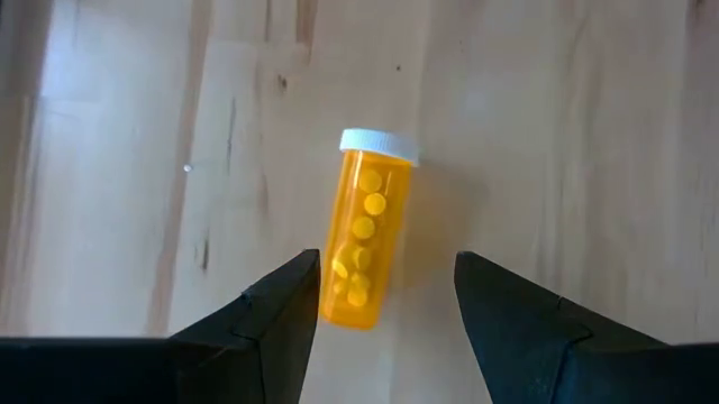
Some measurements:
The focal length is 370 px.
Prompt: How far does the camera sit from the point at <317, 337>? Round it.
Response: 0.13 m or so.

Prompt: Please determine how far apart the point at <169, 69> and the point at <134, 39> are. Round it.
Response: Roughly 0.02 m.

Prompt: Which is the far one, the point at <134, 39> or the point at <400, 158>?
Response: The point at <134, 39> is the more distant one.

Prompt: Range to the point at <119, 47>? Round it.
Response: About 0.14 m.

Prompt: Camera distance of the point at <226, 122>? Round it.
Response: Approximately 0.14 m.

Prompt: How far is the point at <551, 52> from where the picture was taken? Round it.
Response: Maybe 0.13 m.

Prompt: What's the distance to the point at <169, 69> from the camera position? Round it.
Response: It's roughly 0.14 m from the lens.

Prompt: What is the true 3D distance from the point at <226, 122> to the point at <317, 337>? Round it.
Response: roughly 0.09 m

